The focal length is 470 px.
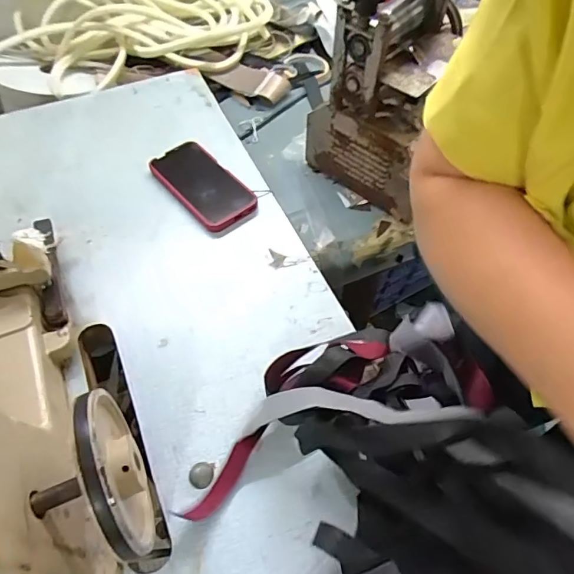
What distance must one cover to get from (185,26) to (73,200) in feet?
1.382

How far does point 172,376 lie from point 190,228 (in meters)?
0.215

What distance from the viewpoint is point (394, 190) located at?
2.202 ft

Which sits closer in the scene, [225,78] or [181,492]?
[181,492]

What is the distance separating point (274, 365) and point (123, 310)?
20.1 cm

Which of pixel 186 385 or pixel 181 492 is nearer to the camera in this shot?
pixel 181 492

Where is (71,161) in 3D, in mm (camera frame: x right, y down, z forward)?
(-323, -189, 702)

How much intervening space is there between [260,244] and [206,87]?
1.215 ft

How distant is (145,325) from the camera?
0.537 metres

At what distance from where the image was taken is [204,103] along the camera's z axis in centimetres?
76.6

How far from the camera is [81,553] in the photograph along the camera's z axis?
381 mm

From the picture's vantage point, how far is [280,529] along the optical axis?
0.414 m

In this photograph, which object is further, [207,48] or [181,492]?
[207,48]

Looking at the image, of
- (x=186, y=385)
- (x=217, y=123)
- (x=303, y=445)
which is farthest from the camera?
(x=217, y=123)

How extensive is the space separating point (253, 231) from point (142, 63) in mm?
481

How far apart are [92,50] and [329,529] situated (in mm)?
921

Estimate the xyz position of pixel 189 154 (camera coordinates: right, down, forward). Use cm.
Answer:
(-14.2, -19.2, 68.0)

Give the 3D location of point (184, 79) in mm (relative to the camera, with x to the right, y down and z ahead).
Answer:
(-176, -358, 807)

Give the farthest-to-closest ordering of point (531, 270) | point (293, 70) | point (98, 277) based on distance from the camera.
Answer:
point (293, 70), point (98, 277), point (531, 270)

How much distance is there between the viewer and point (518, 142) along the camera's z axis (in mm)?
240

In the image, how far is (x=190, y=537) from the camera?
408mm

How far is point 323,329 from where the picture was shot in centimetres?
52.5

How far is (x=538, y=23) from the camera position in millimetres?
202
